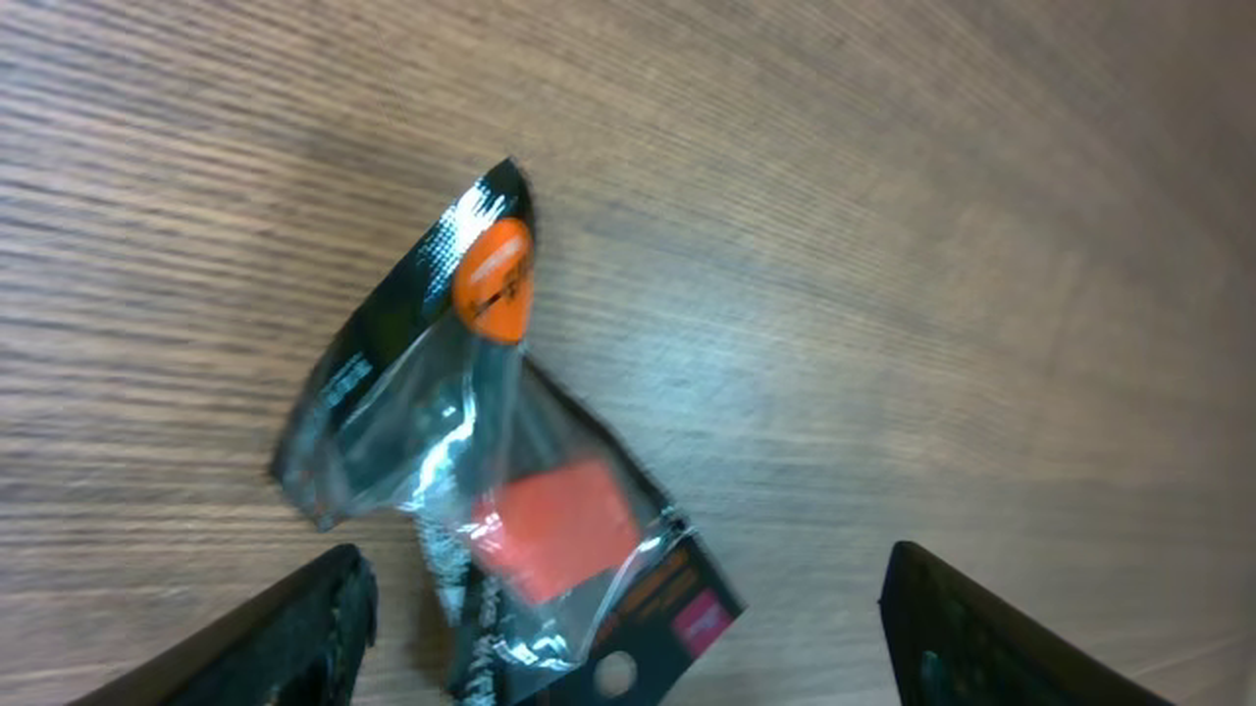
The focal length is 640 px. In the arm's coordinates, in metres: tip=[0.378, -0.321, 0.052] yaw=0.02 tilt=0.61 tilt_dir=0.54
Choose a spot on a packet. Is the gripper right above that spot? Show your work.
Packet: pixel (438, 432)
Spot straight below the gripper: (540, 507)
Gap right in the image ≈ -0.020 m
Gap up in the image ≈ 0.019 m
Image right, in the arm's axes = (cos(yaw), sin(yaw)) = (cos(0.02), sin(0.02)) = (1.000, 0.020)
Image up, in the arm's axes = (-sin(yaw), cos(yaw)) = (-0.020, 1.000)
Move = gap right × image right + gap up × image up = -0.020 × (1.000, 0.020) + 0.019 × (-0.020, 1.000) = (-0.020, 0.019) m
Target = tip + move = (0.378, -0.321) + (-0.020, 0.019) = (0.358, -0.302) m
Distance to move = √((-0.020)² + 0.019²) = 0.028 m
Lined up (within 0.02 m)? 0.028 ≥ 0.02, so no
